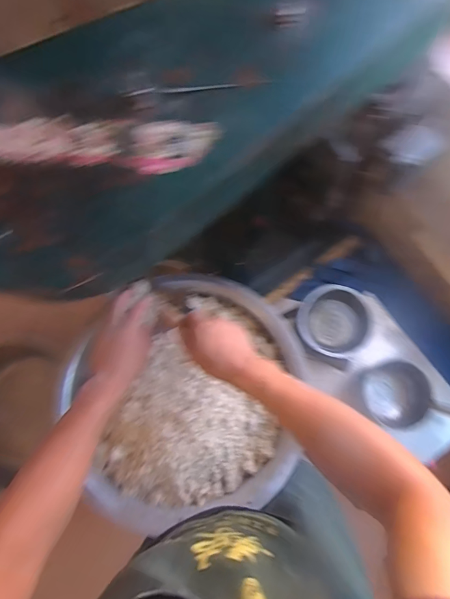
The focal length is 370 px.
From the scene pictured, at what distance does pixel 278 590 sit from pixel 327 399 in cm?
19.0

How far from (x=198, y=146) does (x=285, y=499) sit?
53.8 cm

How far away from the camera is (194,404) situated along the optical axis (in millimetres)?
659

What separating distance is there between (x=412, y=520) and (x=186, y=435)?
0.391m

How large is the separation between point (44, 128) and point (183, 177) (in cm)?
17.0

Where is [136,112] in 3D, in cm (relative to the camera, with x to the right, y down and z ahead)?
(-9.8, -20.8, 41.3)

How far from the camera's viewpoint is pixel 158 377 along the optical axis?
2.257ft

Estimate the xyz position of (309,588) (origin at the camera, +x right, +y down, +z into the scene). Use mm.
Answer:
(76, 262, 337)

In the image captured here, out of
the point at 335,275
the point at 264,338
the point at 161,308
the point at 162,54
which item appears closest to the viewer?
the point at 162,54

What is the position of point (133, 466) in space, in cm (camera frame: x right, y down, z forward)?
(-15.7, 28.8, 64.0)

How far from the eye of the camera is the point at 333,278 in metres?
1.031

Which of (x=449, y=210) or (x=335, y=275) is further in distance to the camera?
(x=335, y=275)

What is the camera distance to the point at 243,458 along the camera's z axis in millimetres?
680

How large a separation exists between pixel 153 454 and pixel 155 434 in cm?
3.3

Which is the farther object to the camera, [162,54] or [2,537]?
[162,54]

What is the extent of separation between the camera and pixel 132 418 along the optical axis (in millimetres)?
654

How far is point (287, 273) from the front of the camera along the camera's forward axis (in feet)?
3.247

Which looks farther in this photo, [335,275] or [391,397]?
[335,275]

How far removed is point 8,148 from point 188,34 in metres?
0.253

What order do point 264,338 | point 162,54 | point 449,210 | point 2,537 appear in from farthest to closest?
point 449,210 > point 264,338 > point 162,54 > point 2,537

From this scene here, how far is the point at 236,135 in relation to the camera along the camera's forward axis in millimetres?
412

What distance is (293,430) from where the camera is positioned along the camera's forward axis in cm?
43.3

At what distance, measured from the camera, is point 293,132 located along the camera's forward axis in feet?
1.437
